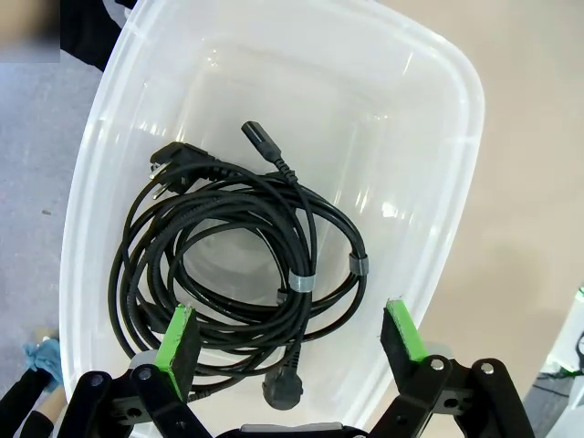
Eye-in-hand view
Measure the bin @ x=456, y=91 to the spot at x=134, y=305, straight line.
about 253 millimeters
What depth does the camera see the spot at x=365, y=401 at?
about 199 millimeters
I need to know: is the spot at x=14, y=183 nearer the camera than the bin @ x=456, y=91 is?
no
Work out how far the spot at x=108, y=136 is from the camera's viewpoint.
about 162 millimeters
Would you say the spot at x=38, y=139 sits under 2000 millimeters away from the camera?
yes
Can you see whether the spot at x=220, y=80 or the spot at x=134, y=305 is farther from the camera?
the spot at x=220, y=80
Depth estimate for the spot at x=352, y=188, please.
about 277 millimeters
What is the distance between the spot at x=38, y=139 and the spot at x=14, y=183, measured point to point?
about 232 millimeters
